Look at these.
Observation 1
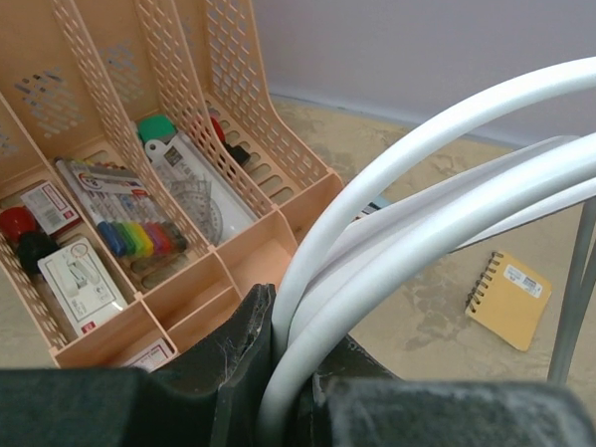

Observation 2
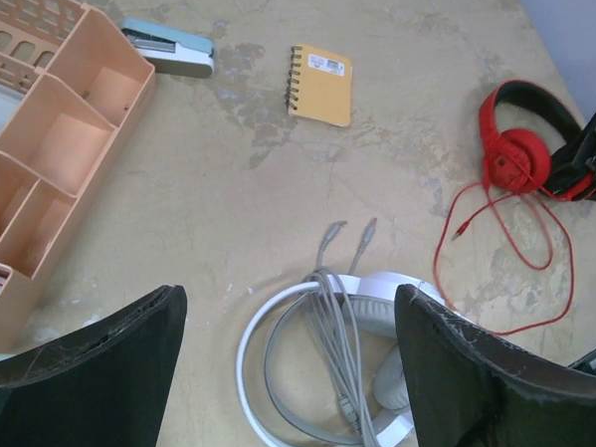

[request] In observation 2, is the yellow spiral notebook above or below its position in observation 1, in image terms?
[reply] above
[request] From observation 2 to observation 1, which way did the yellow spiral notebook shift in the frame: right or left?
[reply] right
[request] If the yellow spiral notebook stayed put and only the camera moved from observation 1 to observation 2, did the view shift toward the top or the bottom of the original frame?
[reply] the bottom
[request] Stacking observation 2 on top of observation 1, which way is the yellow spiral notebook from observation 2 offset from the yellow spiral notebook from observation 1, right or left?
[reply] left
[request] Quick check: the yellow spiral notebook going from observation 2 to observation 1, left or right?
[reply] right
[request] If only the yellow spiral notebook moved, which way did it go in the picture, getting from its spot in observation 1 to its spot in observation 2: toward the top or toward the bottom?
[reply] toward the top
